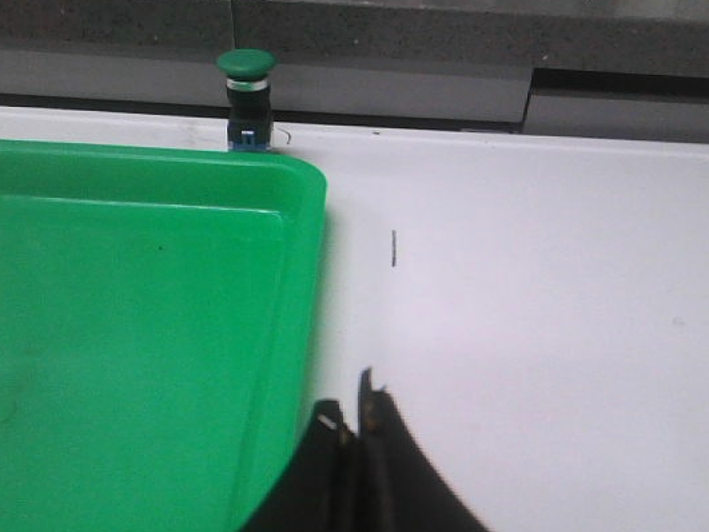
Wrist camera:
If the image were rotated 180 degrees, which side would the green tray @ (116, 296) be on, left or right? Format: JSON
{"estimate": "right"}

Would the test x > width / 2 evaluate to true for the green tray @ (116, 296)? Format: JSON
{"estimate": "no"}

